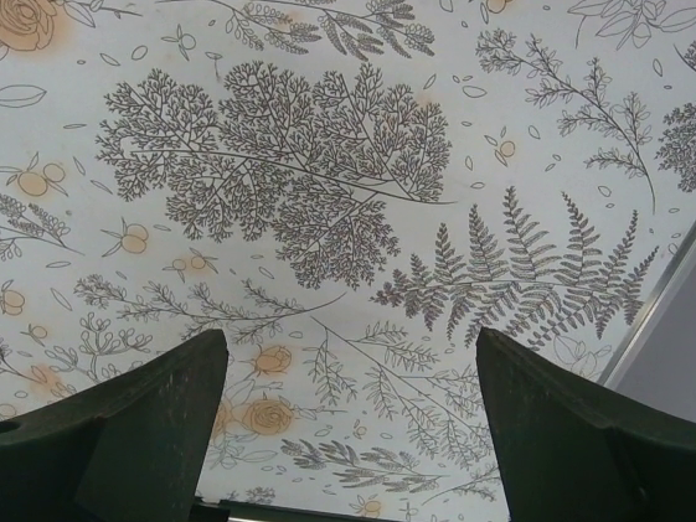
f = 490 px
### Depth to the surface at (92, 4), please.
roughly 19.1 cm

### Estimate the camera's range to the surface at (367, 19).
roughly 20.3 cm

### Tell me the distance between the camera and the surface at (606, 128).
roughly 23.2 cm

